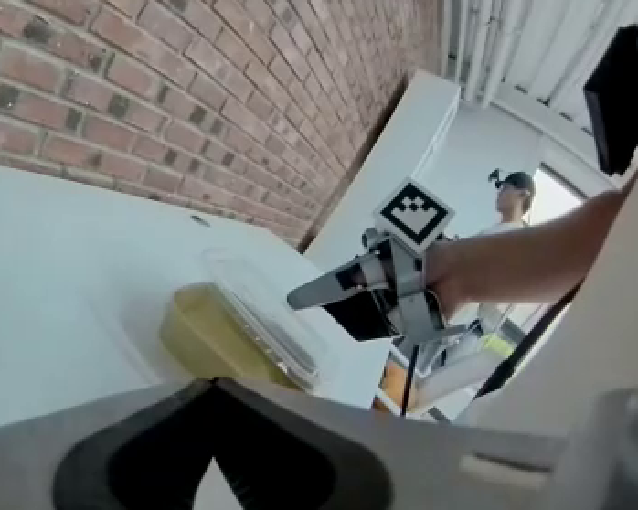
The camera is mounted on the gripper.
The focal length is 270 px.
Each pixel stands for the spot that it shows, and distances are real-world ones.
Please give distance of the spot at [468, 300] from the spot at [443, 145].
283.7 cm.

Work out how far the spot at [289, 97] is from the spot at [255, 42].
25.0 cm.

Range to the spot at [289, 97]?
81.3 cm.

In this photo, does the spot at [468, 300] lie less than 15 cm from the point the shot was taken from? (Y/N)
N.

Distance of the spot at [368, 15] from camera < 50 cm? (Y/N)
N.

